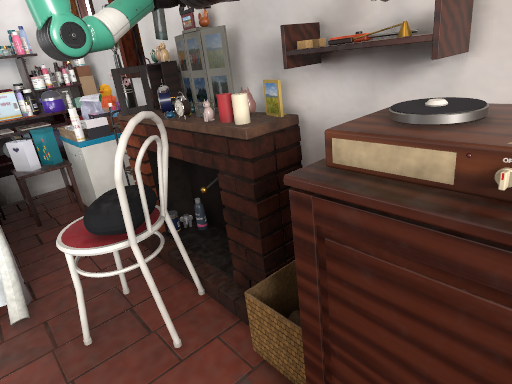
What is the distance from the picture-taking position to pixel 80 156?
2.487m

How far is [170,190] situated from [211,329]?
0.903 m

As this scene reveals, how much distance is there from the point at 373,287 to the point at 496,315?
16.9 centimetres

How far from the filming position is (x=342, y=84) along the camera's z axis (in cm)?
110.1

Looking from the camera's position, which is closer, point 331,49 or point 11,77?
point 331,49

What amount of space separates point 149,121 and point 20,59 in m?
1.901

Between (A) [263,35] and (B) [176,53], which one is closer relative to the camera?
(A) [263,35]

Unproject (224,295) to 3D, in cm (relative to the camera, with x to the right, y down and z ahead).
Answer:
(-13.3, 43.6, 148.0)

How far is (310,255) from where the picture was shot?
64.4 centimetres

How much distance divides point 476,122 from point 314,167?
0.261 m

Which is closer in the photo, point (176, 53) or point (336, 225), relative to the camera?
point (336, 225)

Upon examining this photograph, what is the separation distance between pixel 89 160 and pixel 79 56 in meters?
1.908

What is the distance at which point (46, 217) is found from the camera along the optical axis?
275.6 centimetres

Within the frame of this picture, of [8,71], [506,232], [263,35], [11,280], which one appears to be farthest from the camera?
[8,71]

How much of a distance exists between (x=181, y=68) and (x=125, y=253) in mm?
1111

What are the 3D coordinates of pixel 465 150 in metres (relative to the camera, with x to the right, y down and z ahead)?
(0.268, -0.053, 0.450)

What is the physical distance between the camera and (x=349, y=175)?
0.587 metres

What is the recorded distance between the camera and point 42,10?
2.189 feet

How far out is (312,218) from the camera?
0.608 metres

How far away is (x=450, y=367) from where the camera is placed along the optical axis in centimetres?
49.6

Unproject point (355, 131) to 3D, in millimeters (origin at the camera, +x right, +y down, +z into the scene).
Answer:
(162, -99, 573)

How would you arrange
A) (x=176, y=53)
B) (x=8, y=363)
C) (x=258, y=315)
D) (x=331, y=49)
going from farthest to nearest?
(x=176, y=53) > (x=8, y=363) > (x=258, y=315) > (x=331, y=49)

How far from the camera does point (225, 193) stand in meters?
1.369
